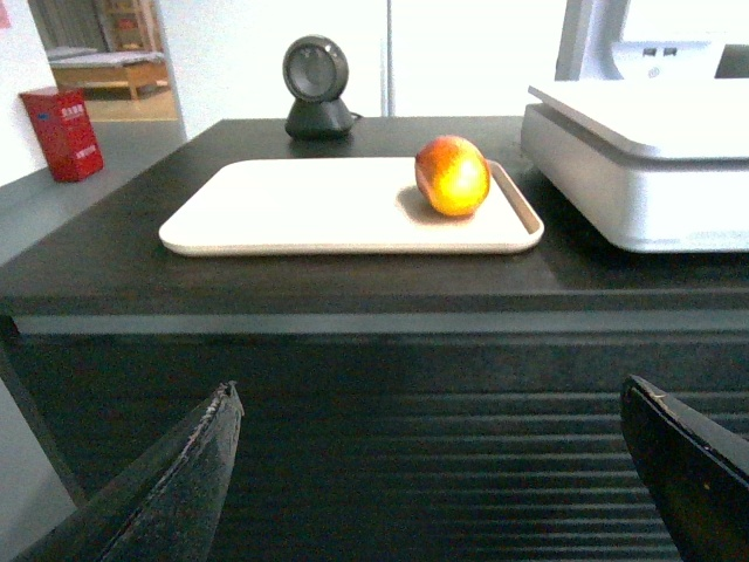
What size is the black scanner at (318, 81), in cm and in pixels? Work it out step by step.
Actual span ≈ 13.8 cm
Edge pixels: (316, 35), (322, 138)
Span in pixels = √((322 − 316)² + (138 − 35)²) = 103 px
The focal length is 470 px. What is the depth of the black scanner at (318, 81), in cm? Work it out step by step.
Distance = focal length × actual span / span in pixels = 470 × 13.8 / 103 = 63.0 cm
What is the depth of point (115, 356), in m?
0.34
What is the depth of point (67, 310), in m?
0.32
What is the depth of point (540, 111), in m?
0.48
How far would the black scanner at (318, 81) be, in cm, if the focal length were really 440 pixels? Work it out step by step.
Distance = focal length × actual span / span in pixels = 440 × 13.8 / 103 = 59.0 cm
